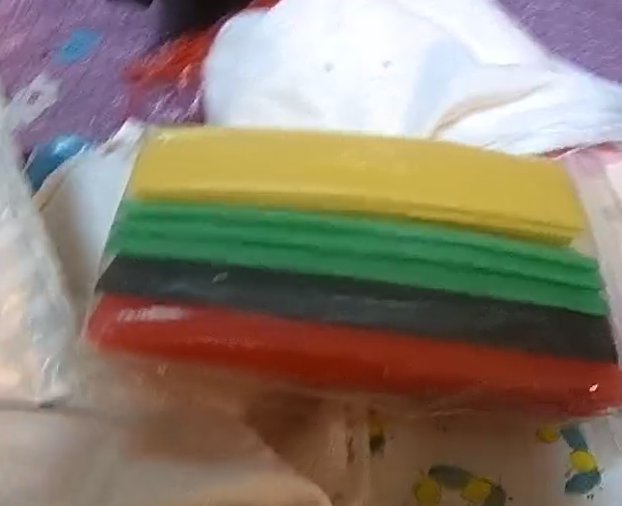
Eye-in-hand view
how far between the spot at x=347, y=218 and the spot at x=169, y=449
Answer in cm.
Close to 3.5 cm.

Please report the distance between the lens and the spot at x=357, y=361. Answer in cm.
Depth: 6.4 cm.

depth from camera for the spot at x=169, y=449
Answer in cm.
The spot at x=169, y=449 sits about 6.5 cm away.

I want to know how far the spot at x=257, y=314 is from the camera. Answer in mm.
67 mm.

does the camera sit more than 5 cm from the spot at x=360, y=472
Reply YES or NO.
YES

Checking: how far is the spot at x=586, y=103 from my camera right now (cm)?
The camera is 10.5 cm from the spot at x=586, y=103.

